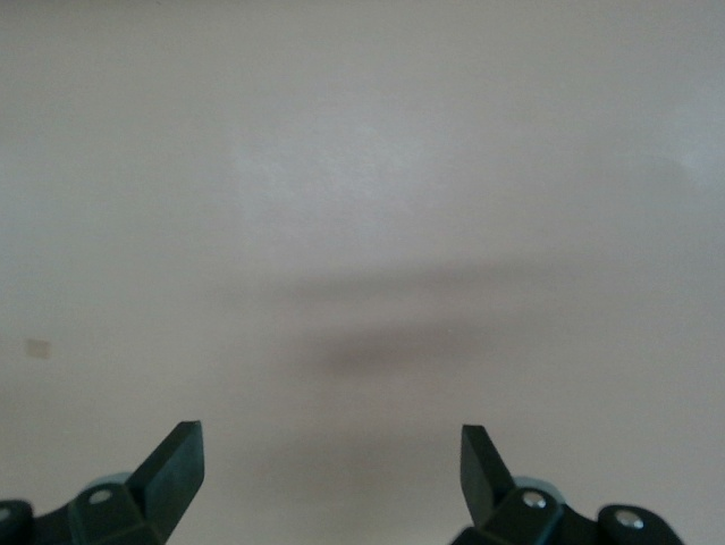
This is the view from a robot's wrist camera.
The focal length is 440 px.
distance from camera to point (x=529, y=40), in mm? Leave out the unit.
513
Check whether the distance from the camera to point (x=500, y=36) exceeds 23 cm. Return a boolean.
True
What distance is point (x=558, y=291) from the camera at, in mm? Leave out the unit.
550
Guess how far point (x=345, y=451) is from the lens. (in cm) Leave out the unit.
57.4
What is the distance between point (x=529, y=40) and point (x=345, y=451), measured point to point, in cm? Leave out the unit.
55.7
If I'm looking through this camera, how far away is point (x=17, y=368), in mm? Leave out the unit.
561
